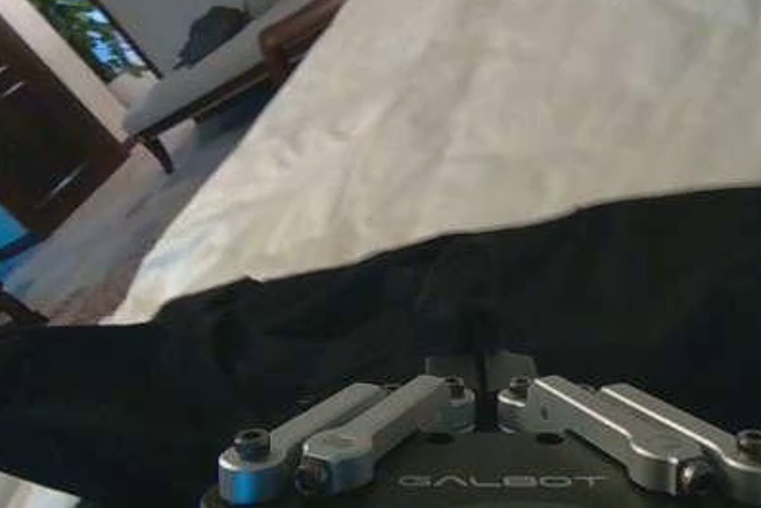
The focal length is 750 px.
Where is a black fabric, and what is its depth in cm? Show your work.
Position in the image: (221, 22)
Opposite edges: (179, 54), (239, 9)
Size in pixels = sqrt((239 - 179)^2 + (54 - 9)^2) = 75 px
Real size: about 42.3 cm
Distance from the camera = focal length * real size / size in pixels = 750 * 42.3 / 75 = 423.0 cm
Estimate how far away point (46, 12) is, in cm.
519.2
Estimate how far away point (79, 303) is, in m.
3.226
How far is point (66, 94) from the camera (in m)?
5.015
